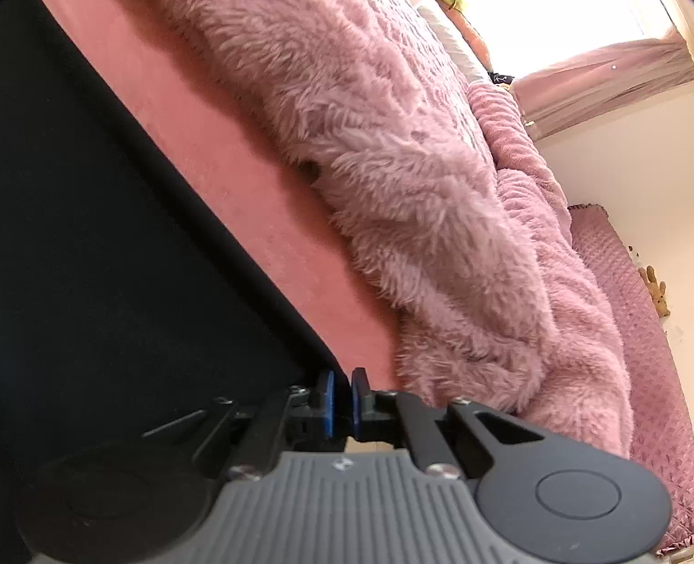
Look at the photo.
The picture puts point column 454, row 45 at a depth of 138.5 cm.
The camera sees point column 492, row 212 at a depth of 22.1 cm.
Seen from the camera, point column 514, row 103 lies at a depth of 115.5 cm.
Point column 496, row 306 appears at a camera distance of 22.6 cm.
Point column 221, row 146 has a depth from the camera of 18.5 cm.
